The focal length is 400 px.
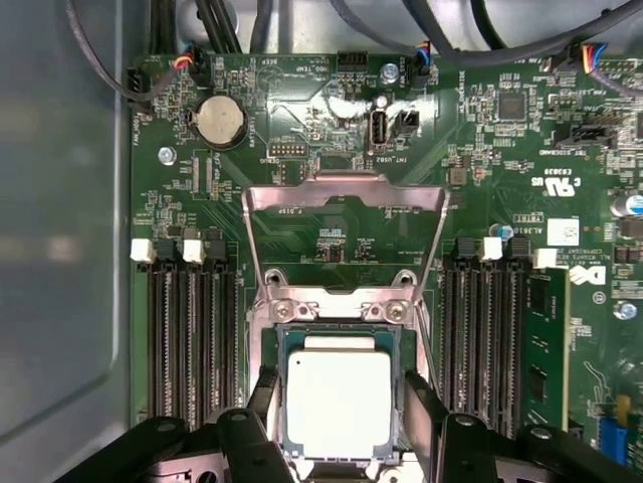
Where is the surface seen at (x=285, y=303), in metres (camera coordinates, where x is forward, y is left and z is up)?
(0.164, 0.014, -0.022)

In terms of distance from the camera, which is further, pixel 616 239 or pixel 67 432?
pixel 616 239

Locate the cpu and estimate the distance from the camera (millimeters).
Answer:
(341, 404), 164 millimeters

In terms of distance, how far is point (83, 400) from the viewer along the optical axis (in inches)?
5.67

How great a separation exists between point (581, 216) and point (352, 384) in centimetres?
12.1

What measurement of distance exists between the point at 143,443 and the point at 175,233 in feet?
0.318

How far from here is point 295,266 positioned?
0.171 metres

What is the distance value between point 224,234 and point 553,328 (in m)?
0.134

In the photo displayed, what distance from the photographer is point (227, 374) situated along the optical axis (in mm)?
170

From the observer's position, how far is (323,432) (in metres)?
0.165

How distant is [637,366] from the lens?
6.63 inches

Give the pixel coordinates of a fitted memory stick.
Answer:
(545,343)

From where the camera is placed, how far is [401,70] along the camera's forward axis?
6.64 inches

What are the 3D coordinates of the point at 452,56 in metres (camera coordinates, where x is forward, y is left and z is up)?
(0.151, -0.051, 0.073)

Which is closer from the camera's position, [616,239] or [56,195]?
[56,195]

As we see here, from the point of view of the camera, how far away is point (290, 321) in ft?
0.550

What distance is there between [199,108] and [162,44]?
49mm

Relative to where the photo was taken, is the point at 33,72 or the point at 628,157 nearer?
the point at 33,72

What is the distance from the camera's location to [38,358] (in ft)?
0.400
